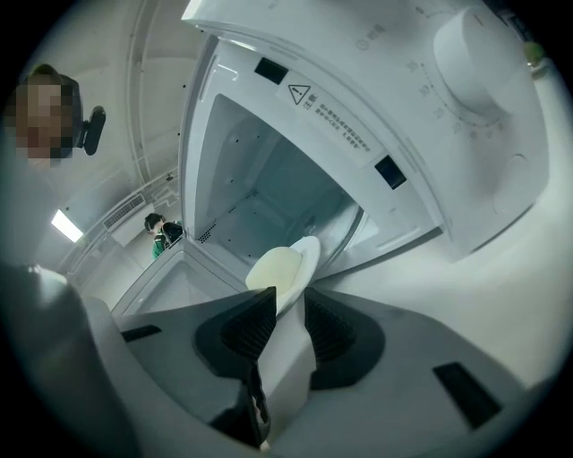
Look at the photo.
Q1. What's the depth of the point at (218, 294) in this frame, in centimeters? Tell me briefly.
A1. The estimated depth of the point at (218, 294) from the camera is 24.5 cm.

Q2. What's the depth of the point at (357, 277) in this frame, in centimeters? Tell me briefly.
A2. The estimated depth of the point at (357, 277) from the camera is 14.8 cm.

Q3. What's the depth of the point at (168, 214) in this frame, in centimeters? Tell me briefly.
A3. The estimated depth of the point at (168, 214) from the camera is 237.8 cm.

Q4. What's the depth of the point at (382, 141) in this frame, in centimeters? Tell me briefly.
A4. The estimated depth of the point at (382, 141) from the camera is 6.3 cm.

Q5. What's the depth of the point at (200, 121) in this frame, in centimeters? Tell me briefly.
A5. The estimated depth of the point at (200, 121) from the camera is 9.2 cm.

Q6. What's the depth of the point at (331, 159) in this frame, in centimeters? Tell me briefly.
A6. The estimated depth of the point at (331, 159) from the camera is 8.4 cm.

